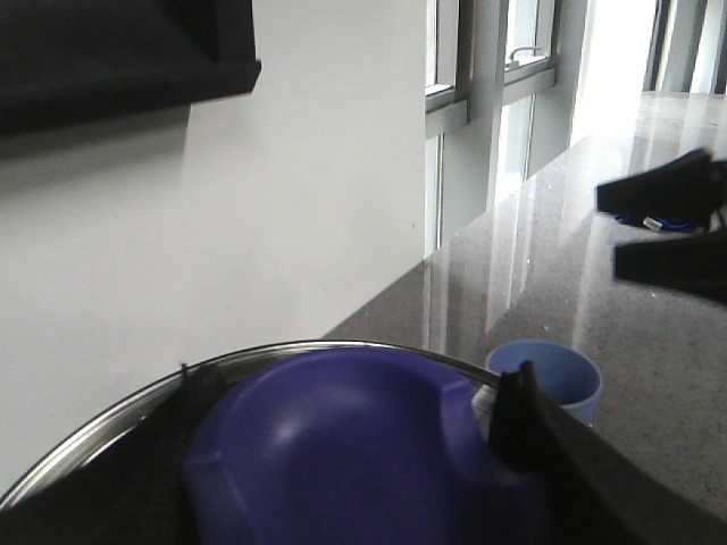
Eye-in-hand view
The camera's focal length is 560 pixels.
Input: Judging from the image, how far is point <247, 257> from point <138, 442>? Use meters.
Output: 0.432m
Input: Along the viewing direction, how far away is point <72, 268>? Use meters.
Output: 0.363m
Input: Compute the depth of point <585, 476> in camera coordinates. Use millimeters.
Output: 70mm
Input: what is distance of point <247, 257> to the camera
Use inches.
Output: 19.8in
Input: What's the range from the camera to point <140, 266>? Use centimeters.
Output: 40.8cm
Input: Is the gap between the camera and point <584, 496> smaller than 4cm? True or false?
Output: false
